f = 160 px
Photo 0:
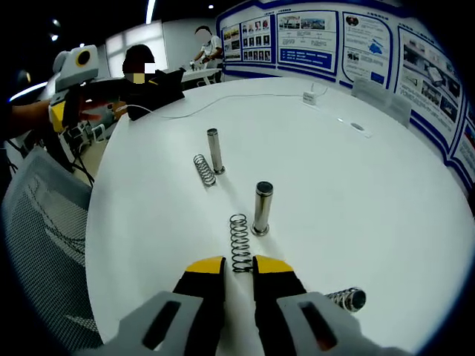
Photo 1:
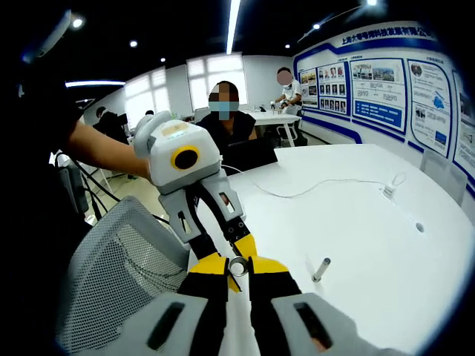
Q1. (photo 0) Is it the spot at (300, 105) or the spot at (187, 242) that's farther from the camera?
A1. The spot at (300, 105)

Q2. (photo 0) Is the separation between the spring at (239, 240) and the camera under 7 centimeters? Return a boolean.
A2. False

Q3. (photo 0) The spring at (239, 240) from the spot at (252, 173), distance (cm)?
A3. 9 centimeters

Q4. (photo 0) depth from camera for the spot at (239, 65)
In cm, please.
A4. 305 centimeters

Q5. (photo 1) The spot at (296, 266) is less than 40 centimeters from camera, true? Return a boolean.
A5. True

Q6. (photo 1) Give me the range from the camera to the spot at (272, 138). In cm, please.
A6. 56 centimeters

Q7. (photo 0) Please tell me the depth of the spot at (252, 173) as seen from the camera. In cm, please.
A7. 20 centimeters

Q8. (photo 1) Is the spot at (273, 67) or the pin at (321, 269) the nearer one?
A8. The pin at (321, 269)

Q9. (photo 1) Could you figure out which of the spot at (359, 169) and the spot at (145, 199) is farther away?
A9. The spot at (145, 199)

